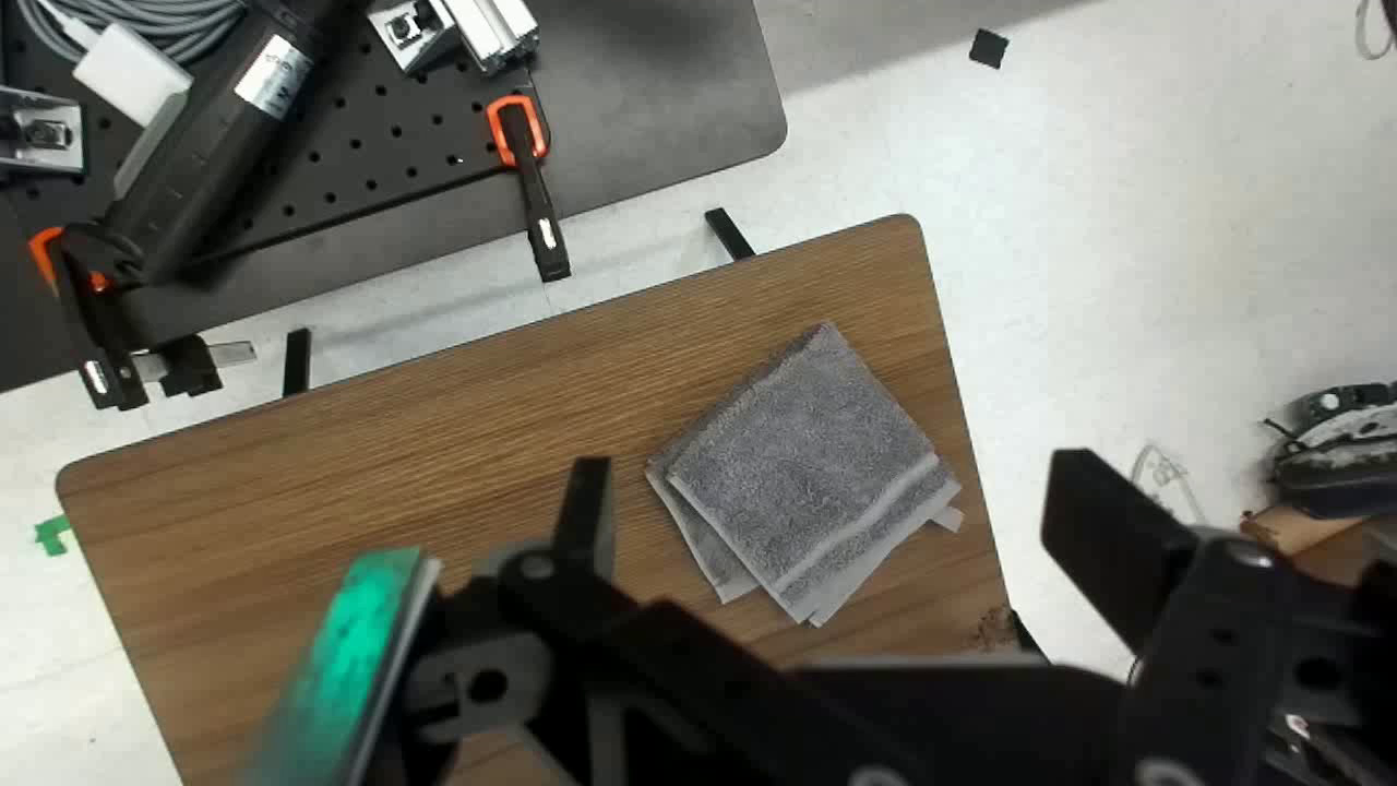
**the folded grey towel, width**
20.3 cm or so.

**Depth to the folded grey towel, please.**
Estimated at 62.0 cm.

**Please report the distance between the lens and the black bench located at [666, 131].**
Maybe 53.8 cm.

